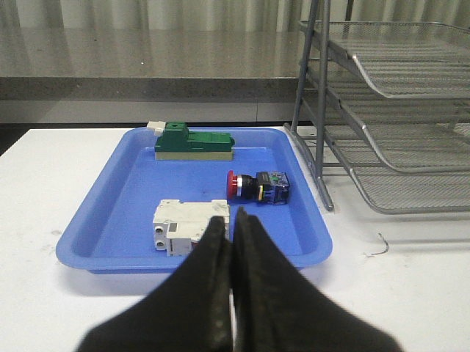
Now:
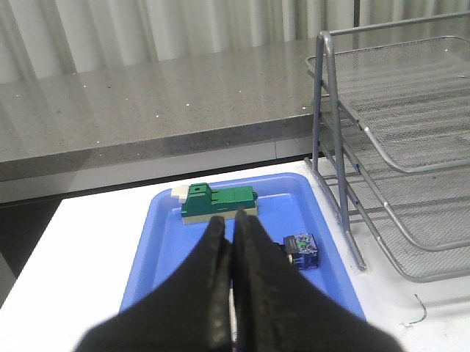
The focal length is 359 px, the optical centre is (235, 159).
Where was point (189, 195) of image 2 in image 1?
[166, 129]
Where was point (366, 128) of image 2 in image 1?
[354, 57]
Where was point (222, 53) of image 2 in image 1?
[214, 31]
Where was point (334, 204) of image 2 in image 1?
[309, 156]
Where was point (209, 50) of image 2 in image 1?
[202, 28]
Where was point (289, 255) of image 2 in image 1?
[260, 186]
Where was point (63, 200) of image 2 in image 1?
[30, 130]
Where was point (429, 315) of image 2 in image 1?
[390, 250]
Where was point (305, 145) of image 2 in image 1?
[286, 111]
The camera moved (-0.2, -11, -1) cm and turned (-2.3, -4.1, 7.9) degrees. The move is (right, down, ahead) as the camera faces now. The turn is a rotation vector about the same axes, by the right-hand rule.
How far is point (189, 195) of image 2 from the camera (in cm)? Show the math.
Match in image 1: (166, 129)
Lens distortion: small
Corrected for the turn = (166, 129) rotated by (2.3, 4.1, -7.9) degrees = (188, 123)
Parallax in y = 123 - 195 = -72 px
Pixels from centre = 123 - 159 = -36 px
Depth = (focal length · move down - pixels from centre · move ahead) / parallax = (359 · (-11) - (-36) · (-1)) / (-72) = (-3949 - 36) / (-72) = -3985 / (-72) = 55.3 cm
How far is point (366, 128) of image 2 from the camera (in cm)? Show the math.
Match in image 1: (354, 57)
Lens distortion: small
Corrected for the turn = (354, 57) rotated by (2.3, 4.1, -7.9) degrees = (368, 21)
Parallax in y = 21 - 128 = -107 px
Pixels from centre = 21 - 159 = -138 px
Depth = (focal length · move down - pixels from centre · move ahead) / parallax = (359 · (-11) - (-138) · (-1)) / (-107) = (-3949 - 138) / (-107) = -4087 / (-107) = 38.2 cm
